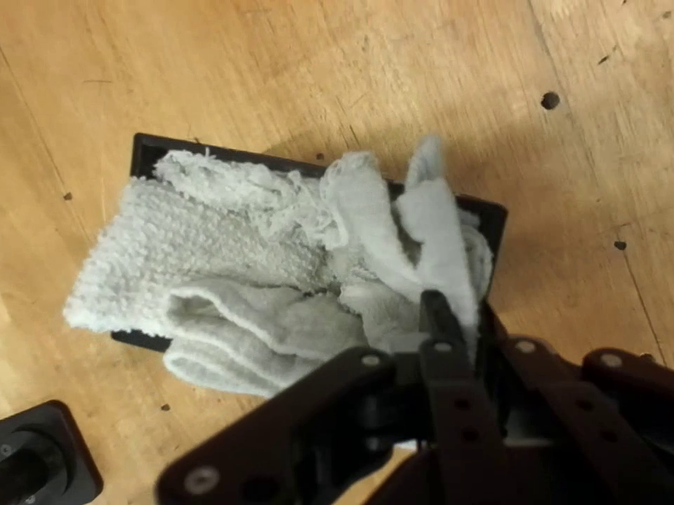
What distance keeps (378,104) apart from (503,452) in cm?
24.7

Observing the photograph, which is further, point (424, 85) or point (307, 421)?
point (424, 85)

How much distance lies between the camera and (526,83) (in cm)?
28.2

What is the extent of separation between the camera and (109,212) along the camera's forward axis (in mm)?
343

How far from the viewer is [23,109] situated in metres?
0.344

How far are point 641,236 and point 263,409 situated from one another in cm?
26.1

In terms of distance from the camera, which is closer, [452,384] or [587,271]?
[452,384]

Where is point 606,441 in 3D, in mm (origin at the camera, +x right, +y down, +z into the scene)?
(46, 32, 85)

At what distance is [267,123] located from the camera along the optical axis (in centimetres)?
31.4

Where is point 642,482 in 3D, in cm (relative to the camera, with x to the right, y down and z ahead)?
(4.4, 3.4, 7.3)

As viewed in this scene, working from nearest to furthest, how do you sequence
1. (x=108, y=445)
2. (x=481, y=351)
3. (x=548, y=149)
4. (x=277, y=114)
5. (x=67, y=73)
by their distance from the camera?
(x=481, y=351) < (x=548, y=149) < (x=277, y=114) < (x=67, y=73) < (x=108, y=445)

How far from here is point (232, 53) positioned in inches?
12.29

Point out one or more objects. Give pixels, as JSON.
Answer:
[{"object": "towel", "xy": [191, 238]}]

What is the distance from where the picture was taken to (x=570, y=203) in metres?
0.287

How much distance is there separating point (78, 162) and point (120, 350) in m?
0.127

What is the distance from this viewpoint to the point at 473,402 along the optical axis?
97mm

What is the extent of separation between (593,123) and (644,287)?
9.8 centimetres

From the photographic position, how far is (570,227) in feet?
0.947
